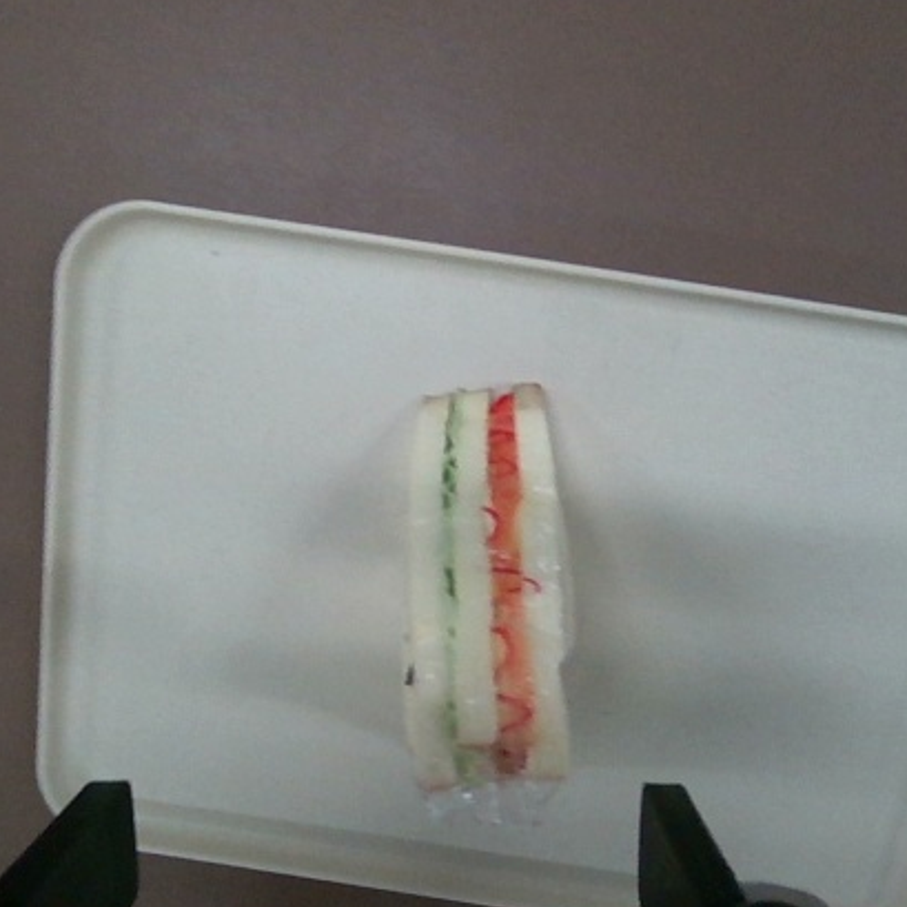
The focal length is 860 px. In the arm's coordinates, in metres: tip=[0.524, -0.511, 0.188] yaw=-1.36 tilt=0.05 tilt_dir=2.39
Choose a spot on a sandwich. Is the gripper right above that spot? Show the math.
Sandwich: pixel (495, 608)
Spot straight below the gripper: (432, 618)
Gap right in the picture ≈ 0.019 m
Gap up in the picture ≈ 0.003 m
Picture right, in the arm's axes = (cos(yaw), sin(yaw)) = (cos(-1.36), sin(-1.36)) = (0.209, -0.978)
Picture up, in the arm's axes = (-sin(yaw), cos(yaw)) = (0.978, 0.209)
Move = gap right × picture right + gap up × picture up = 0.019 × (0.209, -0.978) + 0.003 × (0.978, 0.209) = (0.007, -0.018) m
New position = tip + move = (0.524, -0.511) + (0.007, -0.018) = (0.531, -0.529) m
Distance to move = √(0.007² + (-0.018)²) = 0.019 m
Lined up (within 0.02 m)? 0.019 < 0.02, so yes
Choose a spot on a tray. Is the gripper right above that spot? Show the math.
Tray: pixel (786, 511)
Spot straight below the gripper: (432, 618)
Gap right in the picture ≈ 0.133 m
Gap up in the picture ≈ 0.020 m
Picture right, in the arm's axes = (cos(yaw), sin(yaw)) = (cos(-1.36), sin(-1.36)) = (0.209, -0.978)
Picture up, in the arm's axes = (-sin(yaw), cos(yaw)) = (0.978, 0.209)
Move = gap right × picture right + gap up × picture up = 0.133 × (0.209, -0.978) + 0.020 × (0.978, 0.209) = (0.047, -0.126) m
New position = tip + move = (0.524, -0.511) + (0.047, -0.126) = (0.571, -0.637) m
Distance to move = √(0.047² + (-0.126)²) = 0.134 m
Lined up (within 0.02 m)? 0.134 ≥ 0.02, so no
